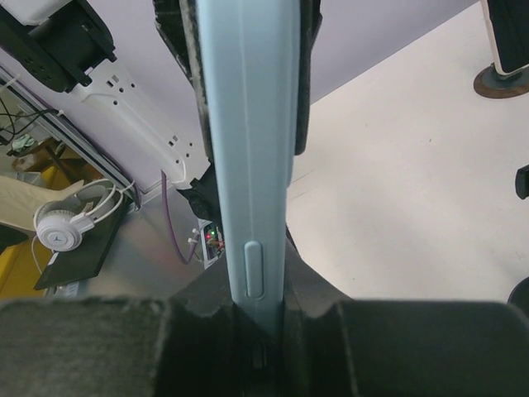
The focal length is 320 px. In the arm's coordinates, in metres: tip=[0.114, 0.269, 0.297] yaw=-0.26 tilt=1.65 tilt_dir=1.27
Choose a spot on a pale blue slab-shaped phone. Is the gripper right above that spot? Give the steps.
Pale blue slab-shaped phone: at (248, 149)
Where the gripper would land: (392, 390)
Error right in the image: about 0.038 m (as if seen from straight overhead; perspective puts the point's pixel left of the landing spot)
Error up in the image: about -0.044 m (as if seen from straight overhead; perspective puts the point's pixel above the landing spot)
Image right, in the arm's axes = (cos(yaw), sin(yaw)) = (cos(-0.26), sin(-0.26)) = (0.966, -0.257)
Image up, in the arm's axes = (-sin(yaw), cos(yaw)) = (0.257, 0.966)
Move = error right * image right + error up * image up = 0.038 * (0.966, -0.257) + (-0.044) * (0.257, 0.966) = (0.025, -0.052) m
Goal = tip + move = (0.114, 0.269) + (0.025, -0.052) = (0.139, 0.217) m
Distance to move = sqrt(0.025^2 + (-0.052)^2) = 0.058 m
Lined up (within 0.02 m)? 0.058 >= 0.02, so no
